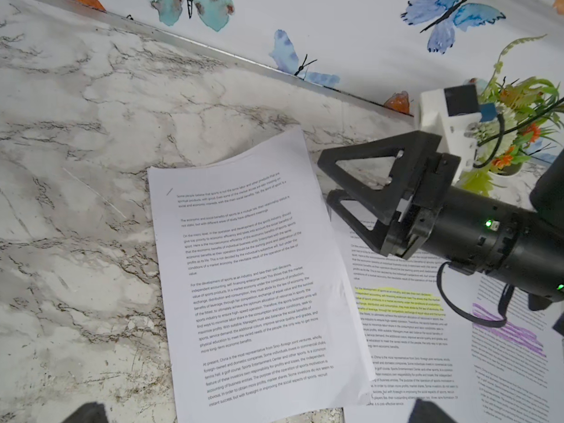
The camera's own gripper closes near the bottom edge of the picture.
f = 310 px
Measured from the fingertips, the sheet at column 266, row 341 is 275 mm away.
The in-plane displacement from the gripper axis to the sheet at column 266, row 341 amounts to 19 mm right and 175 mm down.
